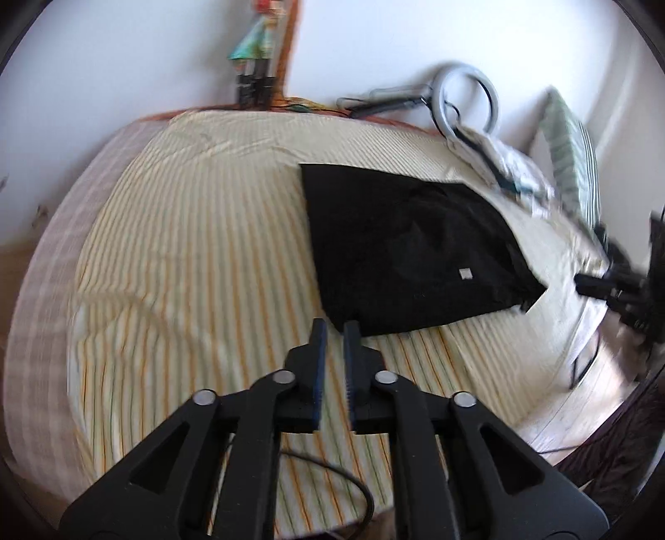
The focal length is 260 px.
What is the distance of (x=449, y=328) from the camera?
6.93 inches

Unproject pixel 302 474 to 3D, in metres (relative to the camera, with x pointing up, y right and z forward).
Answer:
(-0.109, -0.015, 0.096)

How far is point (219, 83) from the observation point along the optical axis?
39.0 centimetres

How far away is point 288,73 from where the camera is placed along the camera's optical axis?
421 millimetres

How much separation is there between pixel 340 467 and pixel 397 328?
9.5cm

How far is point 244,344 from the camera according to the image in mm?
138

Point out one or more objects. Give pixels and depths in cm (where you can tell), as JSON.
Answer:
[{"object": "black garment", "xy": [412, 245], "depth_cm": 18.9}, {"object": "striped bed sheet", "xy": [200, 258], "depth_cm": 17.1}, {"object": "cable", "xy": [333, 468]}]

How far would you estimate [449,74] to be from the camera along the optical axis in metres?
0.462

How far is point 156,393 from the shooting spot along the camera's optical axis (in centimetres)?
10.3

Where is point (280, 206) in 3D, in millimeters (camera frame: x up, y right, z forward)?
(51, -47, 229)

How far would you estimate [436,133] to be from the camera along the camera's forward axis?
588mm

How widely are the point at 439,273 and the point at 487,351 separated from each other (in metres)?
0.078

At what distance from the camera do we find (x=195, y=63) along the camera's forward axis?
335 mm

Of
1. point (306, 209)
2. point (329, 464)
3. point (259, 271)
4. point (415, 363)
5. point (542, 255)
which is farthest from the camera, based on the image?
point (542, 255)

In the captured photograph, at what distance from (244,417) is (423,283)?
0.151 meters

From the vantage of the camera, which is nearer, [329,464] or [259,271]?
[329,464]

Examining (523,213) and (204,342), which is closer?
(204,342)

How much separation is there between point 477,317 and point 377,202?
0.453ft
